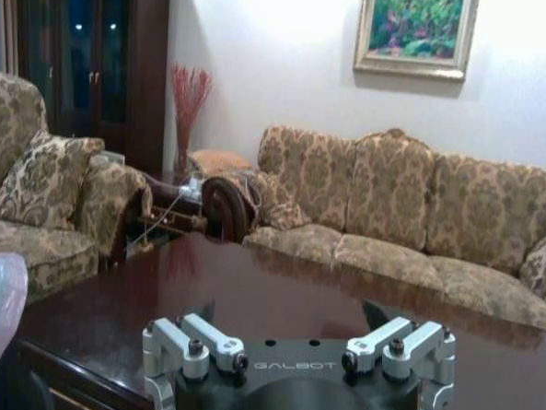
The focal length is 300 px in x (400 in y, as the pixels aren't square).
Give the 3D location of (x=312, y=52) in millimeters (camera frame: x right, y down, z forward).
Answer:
(334, -965, 2541)

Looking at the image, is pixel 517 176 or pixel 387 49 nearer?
pixel 517 176

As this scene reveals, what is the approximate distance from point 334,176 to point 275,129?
54.2cm

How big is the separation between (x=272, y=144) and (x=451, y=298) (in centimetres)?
145.7

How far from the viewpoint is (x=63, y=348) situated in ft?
2.09

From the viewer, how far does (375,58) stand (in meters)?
2.39

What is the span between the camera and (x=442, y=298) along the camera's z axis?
1.47 metres

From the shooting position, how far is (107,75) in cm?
272.3

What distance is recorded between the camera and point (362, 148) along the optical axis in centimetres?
222.3

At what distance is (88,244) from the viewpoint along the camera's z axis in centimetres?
133.0

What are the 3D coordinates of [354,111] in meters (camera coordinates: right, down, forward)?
(0.674, -0.575, 2.476)

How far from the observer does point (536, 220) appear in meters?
1.84

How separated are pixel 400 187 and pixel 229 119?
1573mm

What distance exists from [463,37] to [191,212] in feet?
7.10

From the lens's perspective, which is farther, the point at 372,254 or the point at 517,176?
the point at 517,176

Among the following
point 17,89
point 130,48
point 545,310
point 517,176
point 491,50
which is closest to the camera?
point 545,310

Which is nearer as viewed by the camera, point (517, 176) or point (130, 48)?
point (517, 176)

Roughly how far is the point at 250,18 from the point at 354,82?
1.02 metres

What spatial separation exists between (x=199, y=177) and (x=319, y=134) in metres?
0.95

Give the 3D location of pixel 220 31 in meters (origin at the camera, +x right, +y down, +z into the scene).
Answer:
(-0.490, -1.213, 2.793)

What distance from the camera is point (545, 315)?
4.532 ft

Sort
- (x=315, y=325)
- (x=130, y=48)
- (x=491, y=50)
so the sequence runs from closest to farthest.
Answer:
(x=315, y=325) → (x=491, y=50) → (x=130, y=48)

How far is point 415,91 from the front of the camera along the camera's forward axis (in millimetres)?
2327
